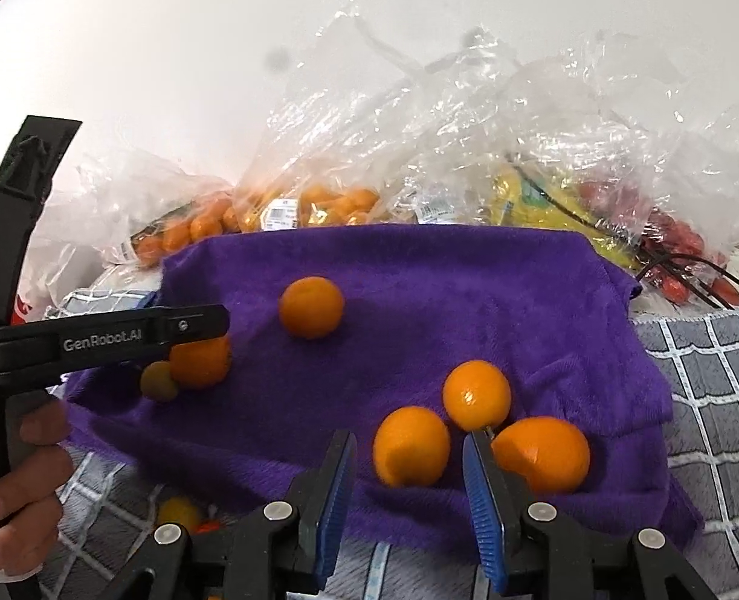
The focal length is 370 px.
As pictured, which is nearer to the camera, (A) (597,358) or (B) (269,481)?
(B) (269,481)

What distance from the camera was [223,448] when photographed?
17.9cm

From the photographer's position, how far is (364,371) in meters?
0.209

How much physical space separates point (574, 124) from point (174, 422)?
347 millimetres

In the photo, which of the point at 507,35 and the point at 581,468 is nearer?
the point at 581,468

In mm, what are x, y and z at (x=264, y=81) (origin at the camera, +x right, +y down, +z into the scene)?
(-130, -262, 378)

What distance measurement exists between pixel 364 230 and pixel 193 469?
0.208 meters

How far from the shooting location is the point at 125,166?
309 mm

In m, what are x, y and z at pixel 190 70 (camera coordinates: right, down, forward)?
(-0.241, -0.308, 0.381)

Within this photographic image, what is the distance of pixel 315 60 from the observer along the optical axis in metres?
0.293

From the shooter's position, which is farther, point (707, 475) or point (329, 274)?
point (329, 274)

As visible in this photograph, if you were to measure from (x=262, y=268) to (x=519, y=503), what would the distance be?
0.279 meters

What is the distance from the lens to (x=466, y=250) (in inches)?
10.42

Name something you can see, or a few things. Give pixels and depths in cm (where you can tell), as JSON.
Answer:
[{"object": "checked cloth", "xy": [734, 509]}, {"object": "loose orange", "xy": [312, 308], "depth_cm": 22.7}, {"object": "purple towel", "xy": [462, 292], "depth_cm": 25.2}]

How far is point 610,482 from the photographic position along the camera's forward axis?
4.49 inches

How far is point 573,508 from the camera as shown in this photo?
9.6 cm

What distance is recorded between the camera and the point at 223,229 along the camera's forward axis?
426 millimetres

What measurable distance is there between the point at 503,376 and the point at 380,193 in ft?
0.808
